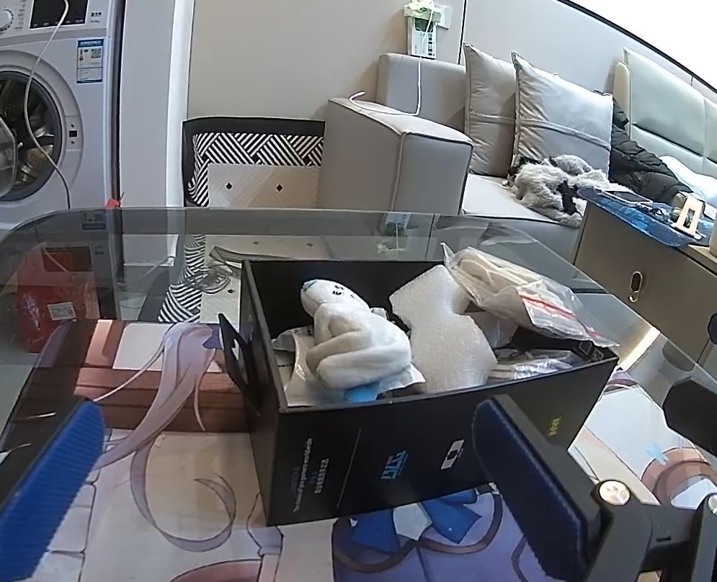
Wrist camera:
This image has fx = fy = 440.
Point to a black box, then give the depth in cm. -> (408, 454), 18 cm
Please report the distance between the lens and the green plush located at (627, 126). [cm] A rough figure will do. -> I can't answer that: there isn't a green plush in the photo.
